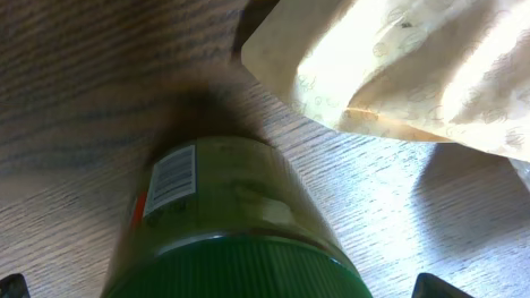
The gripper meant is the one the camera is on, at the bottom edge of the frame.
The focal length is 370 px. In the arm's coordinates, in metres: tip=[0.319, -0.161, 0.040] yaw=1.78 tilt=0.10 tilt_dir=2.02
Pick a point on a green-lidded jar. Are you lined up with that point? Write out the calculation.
Green-lidded jar: pixel (234, 286)
Spot straight below the gripper: (211, 198)
Offset right in the picture: about 0.000 m
Offset up in the picture: about 0.025 m, ignoring height (the point only appears below the landing spot because of the viewpoint)
Picture right, in the arm's axes = (cos(yaw), sin(yaw)) = (cos(1.78), sin(1.78)) = (-0.208, 0.978)
Picture up, in the arm's axes = (-sin(yaw), cos(yaw)) = (-0.978, -0.208)
Move = offset right * picture right + offset up * picture up = 0.000 * (-0.208, 0.978) + 0.025 * (-0.978, -0.208) = (-0.024, -0.005) m
Goal = tip + move = (0.319, -0.161) + (-0.024, -0.005) = (0.295, -0.166) m
Length of the move = sqrt((-0.024)^2 + (-0.005)^2) = 0.025 m
Lined up (within 0.02 m)? 0.025 >= 0.02, so no
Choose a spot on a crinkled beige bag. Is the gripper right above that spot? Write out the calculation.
Crinkled beige bag: pixel (411, 47)
Spot straight below the gripper: (211, 198)
Offset right in the picture: about 0.052 m
Offset up in the picture: about 0.058 m
Picture right, in the arm's axes = (cos(yaw), sin(yaw)) = (cos(1.78), sin(1.78)) = (-0.208, 0.978)
Picture up, in the arm's axes = (-sin(yaw), cos(yaw)) = (-0.978, -0.208)
Move = offset right * picture right + offset up * picture up = 0.052 * (-0.208, 0.978) + 0.058 * (-0.978, -0.208) = (-0.068, 0.039) m
Goal = tip + move = (0.319, -0.161) + (-0.068, 0.039) = (0.251, -0.122) m
Length of the move = sqrt((-0.068)^2 + 0.039^2) = 0.078 m
Lined up (within 0.02 m)? 0.078 >= 0.02, so no
